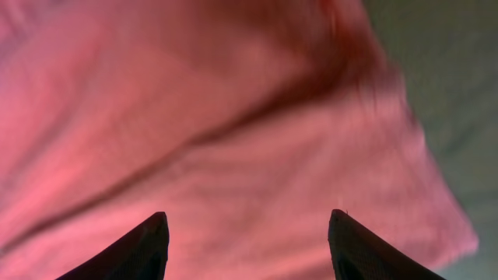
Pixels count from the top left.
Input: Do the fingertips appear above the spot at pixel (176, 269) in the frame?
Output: Yes
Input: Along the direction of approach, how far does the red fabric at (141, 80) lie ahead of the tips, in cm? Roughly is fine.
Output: ~9 cm
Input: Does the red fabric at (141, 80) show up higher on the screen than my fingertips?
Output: Yes
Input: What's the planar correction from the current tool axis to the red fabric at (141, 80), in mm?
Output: Left 66 mm, up 39 mm
